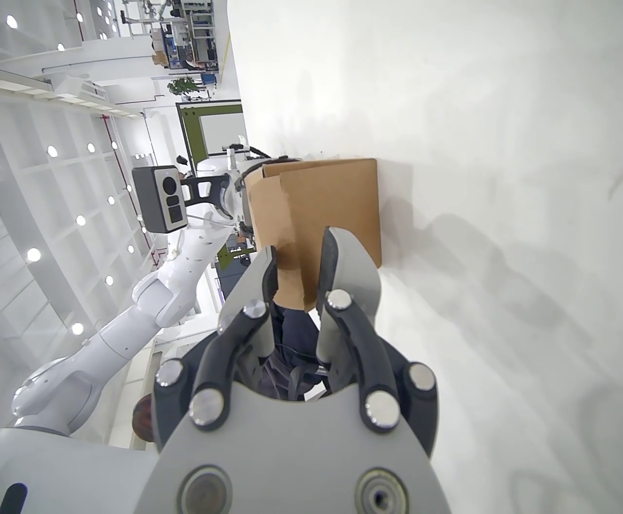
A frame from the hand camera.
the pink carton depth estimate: not found
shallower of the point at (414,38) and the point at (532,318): the point at (532,318)
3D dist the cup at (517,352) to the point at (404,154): not in view
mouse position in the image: not in frame
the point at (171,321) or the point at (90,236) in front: the point at (171,321)
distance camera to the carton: 14.7 centimeters
